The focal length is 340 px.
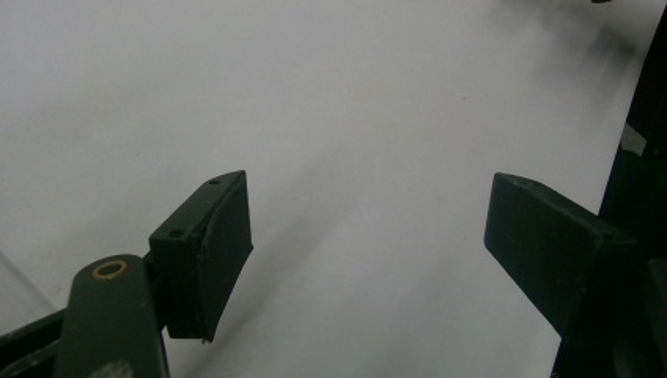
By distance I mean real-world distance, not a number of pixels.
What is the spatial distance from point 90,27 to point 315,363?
0.19 m

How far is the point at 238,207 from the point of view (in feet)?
0.30

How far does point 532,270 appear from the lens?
8.5 cm

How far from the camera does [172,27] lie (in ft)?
0.59

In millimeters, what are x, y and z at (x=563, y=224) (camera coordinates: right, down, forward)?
(52, 8, 76)

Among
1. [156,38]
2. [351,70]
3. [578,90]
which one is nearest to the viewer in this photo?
[156,38]

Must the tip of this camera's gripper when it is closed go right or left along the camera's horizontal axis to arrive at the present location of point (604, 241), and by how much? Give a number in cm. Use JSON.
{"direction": "right", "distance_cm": 4.4}

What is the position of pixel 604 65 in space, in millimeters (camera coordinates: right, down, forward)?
(234, -107, 292)

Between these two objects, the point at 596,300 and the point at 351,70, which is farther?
the point at 351,70

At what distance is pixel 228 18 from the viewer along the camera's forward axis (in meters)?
0.19

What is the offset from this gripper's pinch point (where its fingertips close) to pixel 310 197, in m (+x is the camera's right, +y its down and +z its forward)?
(-0.021, 0.002, 0.052)

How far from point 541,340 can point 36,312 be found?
0.22 m

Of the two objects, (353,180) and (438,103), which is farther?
(438,103)

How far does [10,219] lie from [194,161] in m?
0.07

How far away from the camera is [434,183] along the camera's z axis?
18.9cm

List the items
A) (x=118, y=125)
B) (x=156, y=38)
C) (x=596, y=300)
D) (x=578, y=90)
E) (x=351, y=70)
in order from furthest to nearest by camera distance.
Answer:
(x=578, y=90) → (x=351, y=70) → (x=156, y=38) → (x=118, y=125) → (x=596, y=300)

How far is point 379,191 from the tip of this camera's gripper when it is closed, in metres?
0.07

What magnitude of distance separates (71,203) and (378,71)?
0.560ft

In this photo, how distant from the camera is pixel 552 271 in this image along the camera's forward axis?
79 millimetres

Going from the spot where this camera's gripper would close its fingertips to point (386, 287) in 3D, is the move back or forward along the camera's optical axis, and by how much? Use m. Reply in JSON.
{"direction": "forward", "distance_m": 0.045}

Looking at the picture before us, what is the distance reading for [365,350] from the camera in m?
0.14

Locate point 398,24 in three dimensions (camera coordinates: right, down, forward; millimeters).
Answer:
(45, -114, 235)

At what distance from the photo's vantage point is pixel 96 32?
6.51 inches

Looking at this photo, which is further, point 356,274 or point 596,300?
point 356,274

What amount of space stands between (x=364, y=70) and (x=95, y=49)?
0.459ft

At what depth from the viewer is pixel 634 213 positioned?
238 mm

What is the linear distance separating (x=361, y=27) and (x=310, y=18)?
34 millimetres
